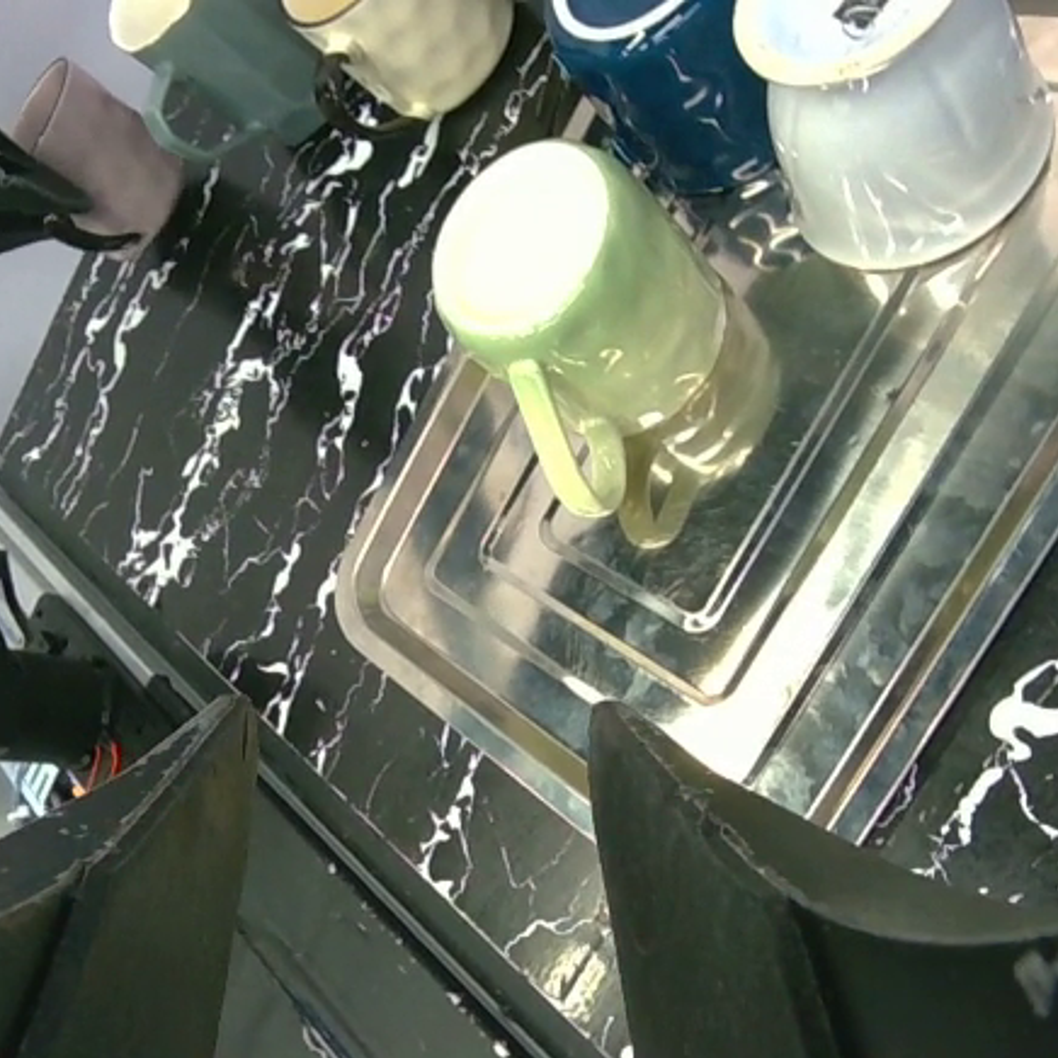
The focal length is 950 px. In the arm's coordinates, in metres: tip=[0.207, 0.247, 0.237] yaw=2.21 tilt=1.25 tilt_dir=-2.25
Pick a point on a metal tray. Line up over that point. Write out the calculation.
Metal tray: pixel (835, 583)
Where the gripper would land: (826, 799)
Error right in the picture ≈ 0.012 m
Error up in the picture ≈ 0.073 m
Picture right, in the arm's axes = (cos(yaw), sin(yaw)) = (cos(2.21), sin(2.21)) = (-0.597, 0.803)
Picture up, in the arm's axes = (-sin(yaw), cos(yaw)) = (-0.803, -0.597)
Move = error right × picture right + error up × picture up = 0.012 × (-0.597, 0.803) + 0.073 × (-0.803, -0.597) = (-0.066, -0.034) m
Target = tip + move = (0.207, 0.247) + (-0.066, -0.034) = (0.141, 0.213) m
Distance to move = √((-0.066)² + (-0.034)²) = 0.074 m
Lined up to begin with (within 0.02 m)? 0.074 ≥ 0.02, so no
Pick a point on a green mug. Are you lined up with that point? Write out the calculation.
Green mug: pixel (571, 285)
Where the gripper would land: (826, 799)
Error right in the picture ≈ -0.034 m
Error up in the picture ≈ 0.161 m
Picture right, in the arm's axes = (cos(yaw), sin(yaw)) = (cos(2.21), sin(2.21)) = (-0.597, 0.803)
Picture up, in the arm's axes = (-sin(yaw), cos(yaw)) = (-0.803, -0.597)
Move = error right × picture right + error up × picture up = -0.034 × (-0.597, 0.803) + 0.161 × (-0.803, -0.597) = (-0.109, -0.123) m
Target = tip + move = (0.207, 0.247) + (-0.109, -0.123) = (0.098, 0.124) m
Distance to move = √((-0.109)² + (-0.123)²) = 0.164 m
Lined up (within 0.02 m)? 0.164 ≥ 0.02, so no
